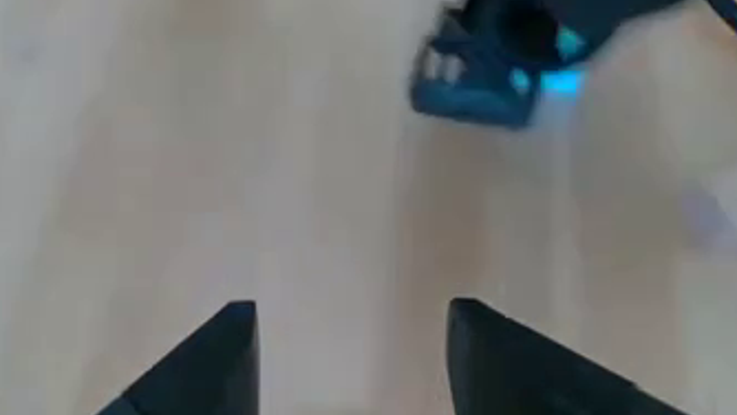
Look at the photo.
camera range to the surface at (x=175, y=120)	42.0 centimetres
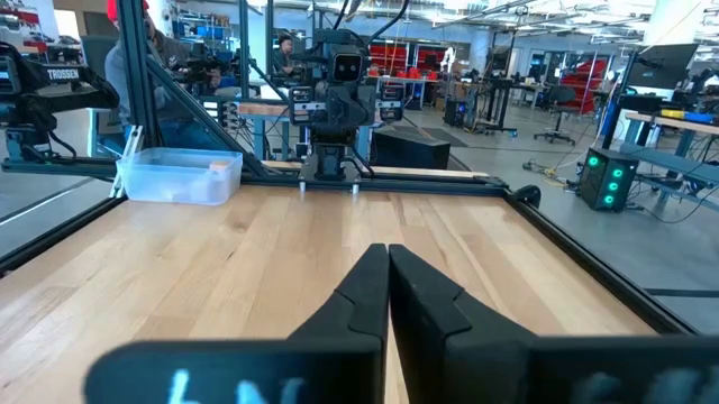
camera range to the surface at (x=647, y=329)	39.4 centimetres
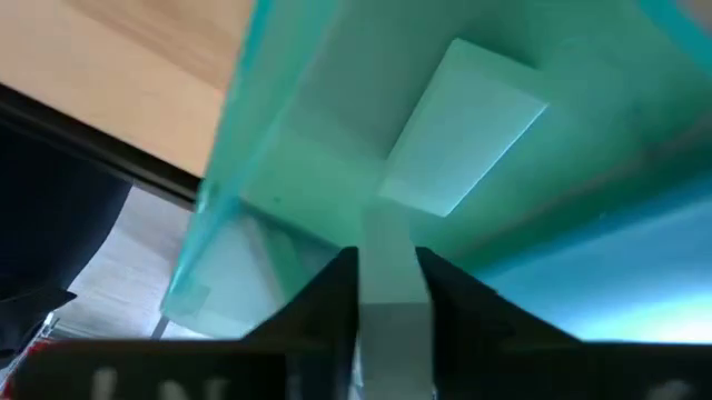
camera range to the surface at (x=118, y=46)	14.1 centimetres
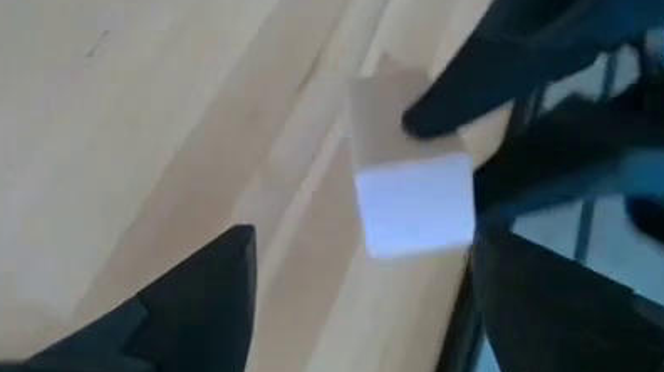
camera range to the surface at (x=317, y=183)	38.8 centimetres
